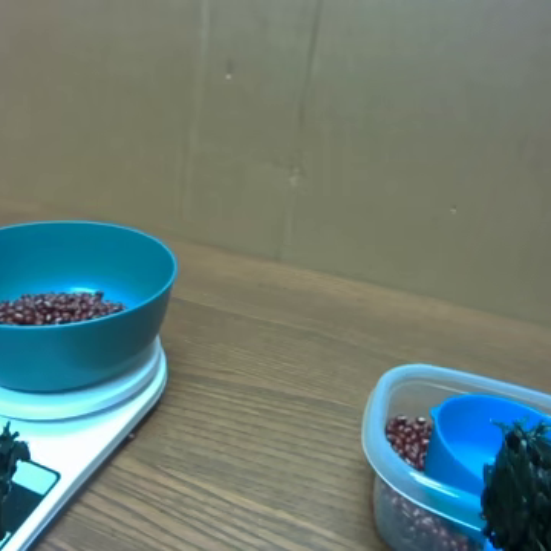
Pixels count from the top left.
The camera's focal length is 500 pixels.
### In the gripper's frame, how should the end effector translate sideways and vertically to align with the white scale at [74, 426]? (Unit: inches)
left: 5in and down: 6in

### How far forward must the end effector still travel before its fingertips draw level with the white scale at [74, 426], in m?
0.17m

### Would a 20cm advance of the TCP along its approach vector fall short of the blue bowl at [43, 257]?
yes

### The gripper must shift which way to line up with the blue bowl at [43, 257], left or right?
left

